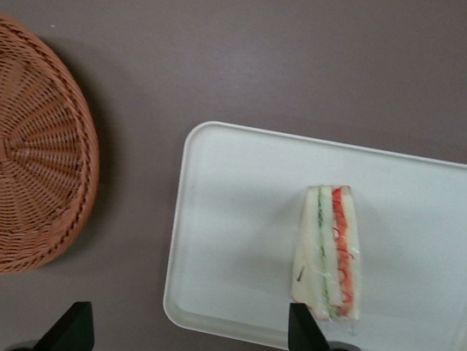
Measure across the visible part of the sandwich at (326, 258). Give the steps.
Physical size ~ 14.6 cm
Edge pixels: (324, 320), (329, 186)
Size in pixels = sqrt((329 - 324)**2 + (320 - 186)**2) = 134 px
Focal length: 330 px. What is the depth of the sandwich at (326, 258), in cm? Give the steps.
Distance = focal length * physical size / size in pixels = 330 * 14.6 / 134 = 36.0 cm
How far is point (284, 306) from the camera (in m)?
0.42
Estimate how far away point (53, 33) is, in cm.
37.8
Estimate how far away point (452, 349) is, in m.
0.40
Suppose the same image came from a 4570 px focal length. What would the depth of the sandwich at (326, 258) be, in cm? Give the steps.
Distance = focal length * physical size / size in pixels = 4570 * 14.6 / 134 = 497.9 cm
